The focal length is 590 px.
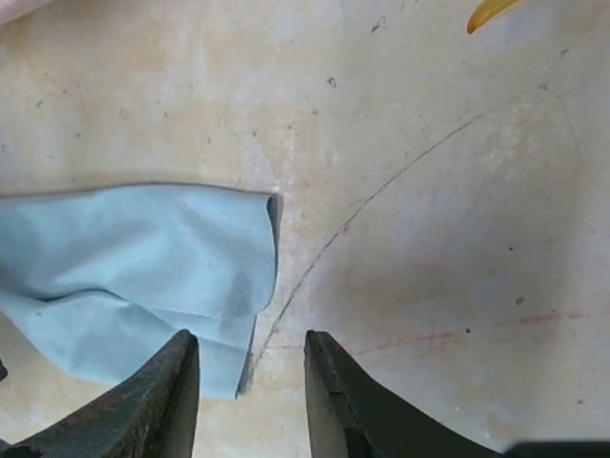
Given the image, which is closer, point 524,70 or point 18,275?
point 524,70

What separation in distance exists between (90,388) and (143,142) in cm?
10.0

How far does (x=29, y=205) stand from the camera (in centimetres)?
21.5

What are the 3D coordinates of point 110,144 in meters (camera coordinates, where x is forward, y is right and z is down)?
(0.196, -0.066, -0.028)

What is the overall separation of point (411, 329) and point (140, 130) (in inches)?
4.17

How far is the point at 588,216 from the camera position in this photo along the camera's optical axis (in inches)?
5.14

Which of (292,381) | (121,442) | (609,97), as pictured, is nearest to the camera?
(121,442)

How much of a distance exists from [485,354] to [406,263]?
2.9 centimetres

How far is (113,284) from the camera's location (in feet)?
0.653

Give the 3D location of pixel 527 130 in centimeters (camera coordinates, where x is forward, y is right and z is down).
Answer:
(13.4, 4.9, -2.2)

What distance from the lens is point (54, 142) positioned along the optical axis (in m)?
0.209

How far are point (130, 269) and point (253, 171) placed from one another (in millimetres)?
58

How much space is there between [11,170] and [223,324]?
0.112m

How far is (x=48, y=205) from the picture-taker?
0.211m

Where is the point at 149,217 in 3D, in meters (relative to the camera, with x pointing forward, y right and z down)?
(0.187, -0.050, -0.004)

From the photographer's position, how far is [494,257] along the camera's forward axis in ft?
0.462

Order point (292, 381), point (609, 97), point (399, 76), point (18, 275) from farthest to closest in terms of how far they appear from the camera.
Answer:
point (18, 275)
point (292, 381)
point (399, 76)
point (609, 97)

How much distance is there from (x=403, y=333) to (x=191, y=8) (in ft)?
0.366

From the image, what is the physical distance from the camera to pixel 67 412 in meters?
0.228

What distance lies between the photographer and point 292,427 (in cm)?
17.5

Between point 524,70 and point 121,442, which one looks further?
point 524,70

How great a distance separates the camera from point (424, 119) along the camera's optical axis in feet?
0.475

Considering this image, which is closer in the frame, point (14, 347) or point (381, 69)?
point (381, 69)
